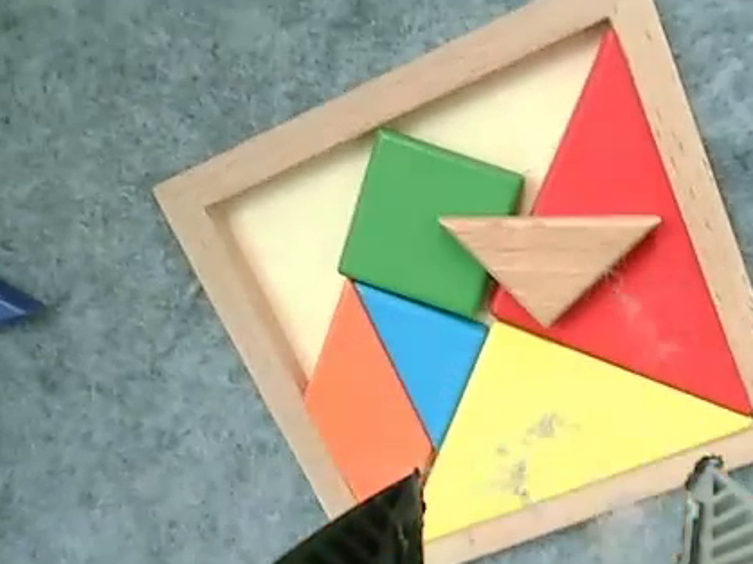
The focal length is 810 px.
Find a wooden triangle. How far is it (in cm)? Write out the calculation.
Location: (550, 260)
Edges: (551, 217), (551, 325)
Size in pixels = 325 - 217 = 108 px
Physical size ≈ 2.5 cm
Distance = focal length * physical size / size in pixels = 810 * 2.5 / 108 = 18.8 cm
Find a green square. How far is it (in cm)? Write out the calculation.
Location: (429, 218)
Edges: (404, 298), (455, 152)
Size in pixels = sqrt((455 - 404)^2 + (298 - 152)^2) = 155 px
Physical size ≈ 3.6 cm
Distance = focal length * physical size / size in pixels = 810 * 3.6 / 155 = 18.8 cm
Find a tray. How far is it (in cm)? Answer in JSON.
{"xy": [694, 200], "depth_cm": 18.2}
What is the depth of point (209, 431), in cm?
22.2
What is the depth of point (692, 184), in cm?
18.1
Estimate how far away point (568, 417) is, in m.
0.201
